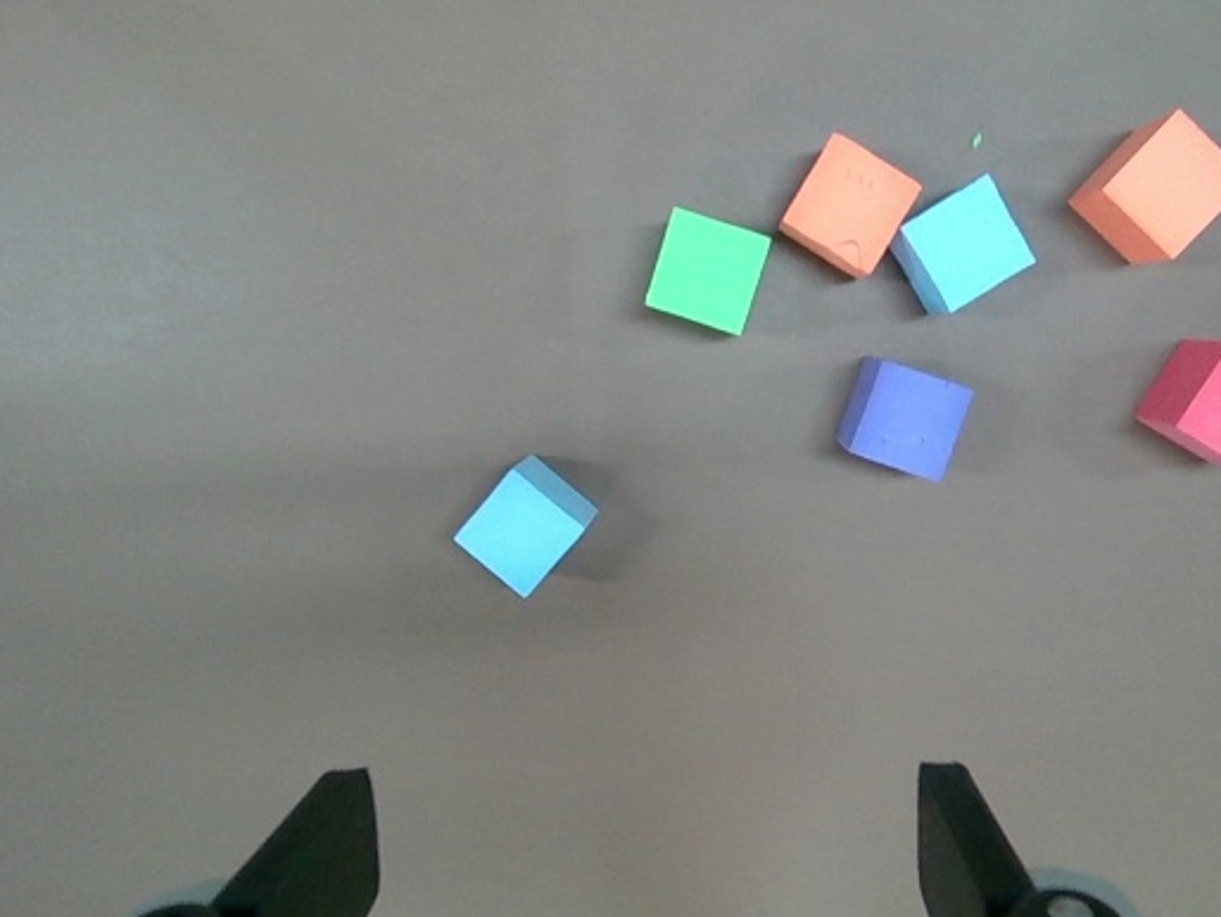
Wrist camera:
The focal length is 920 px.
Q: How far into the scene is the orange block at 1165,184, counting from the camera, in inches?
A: About 20.8 inches from the camera.
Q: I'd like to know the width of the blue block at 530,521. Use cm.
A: 7.0 centimetres, roughly.
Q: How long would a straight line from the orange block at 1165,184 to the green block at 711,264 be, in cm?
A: That's roughly 26.7 centimetres.
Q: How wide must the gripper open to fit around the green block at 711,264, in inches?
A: I'd put it at 2.4 inches.
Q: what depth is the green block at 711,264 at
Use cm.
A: I'd say 54.1 centimetres.
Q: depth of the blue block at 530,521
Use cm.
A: Estimated at 55.9 centimetres.
